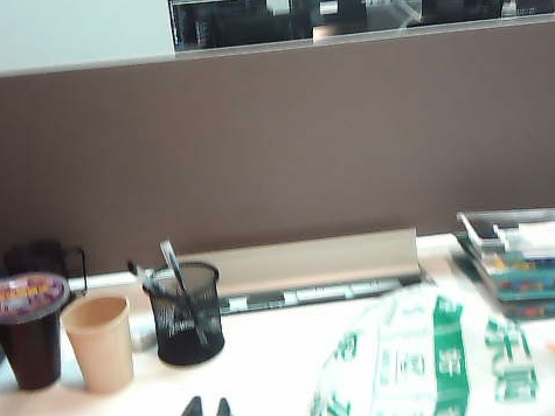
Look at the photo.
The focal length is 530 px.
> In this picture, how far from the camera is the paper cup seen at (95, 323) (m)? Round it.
That's 0.61 meters.
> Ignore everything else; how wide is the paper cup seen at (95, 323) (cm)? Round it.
It's about 6 centimeters across.
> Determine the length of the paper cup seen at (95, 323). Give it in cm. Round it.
It measures roughly 10 centimeters.
